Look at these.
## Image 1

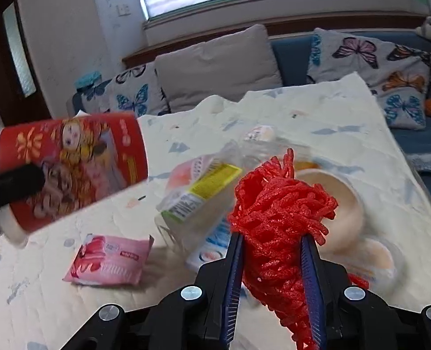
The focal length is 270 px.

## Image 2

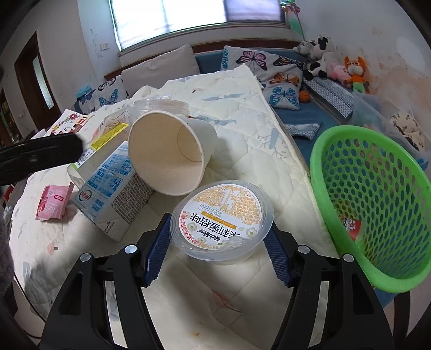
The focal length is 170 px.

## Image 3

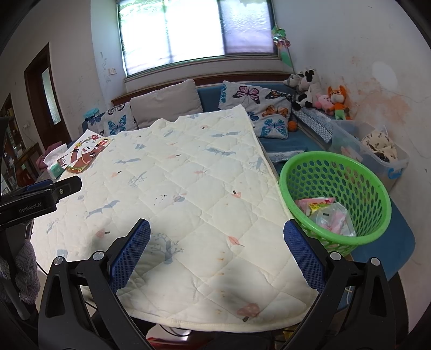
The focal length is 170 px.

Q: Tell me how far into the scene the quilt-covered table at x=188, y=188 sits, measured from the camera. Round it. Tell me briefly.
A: About 13 in from the camera.
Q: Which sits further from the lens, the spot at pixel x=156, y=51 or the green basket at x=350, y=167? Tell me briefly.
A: The spot at pixel x=156, y=51 sits farther back.
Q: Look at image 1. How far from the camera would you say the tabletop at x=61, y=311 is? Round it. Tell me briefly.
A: Depth: 11 in.
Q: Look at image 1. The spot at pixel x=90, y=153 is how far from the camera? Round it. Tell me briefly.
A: I'd estimate 6 in.
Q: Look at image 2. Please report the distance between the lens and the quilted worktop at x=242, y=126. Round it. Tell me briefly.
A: About 10 in.
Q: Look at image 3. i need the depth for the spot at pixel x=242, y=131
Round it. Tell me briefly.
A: Somewhere near 20 in.
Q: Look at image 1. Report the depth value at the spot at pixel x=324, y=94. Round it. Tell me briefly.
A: Around 22 in.
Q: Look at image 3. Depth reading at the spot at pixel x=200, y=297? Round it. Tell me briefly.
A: Close to 6 in.
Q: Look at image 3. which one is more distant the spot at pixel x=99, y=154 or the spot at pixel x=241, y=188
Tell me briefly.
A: The spot at pixel x=99, y=154 is deeper.
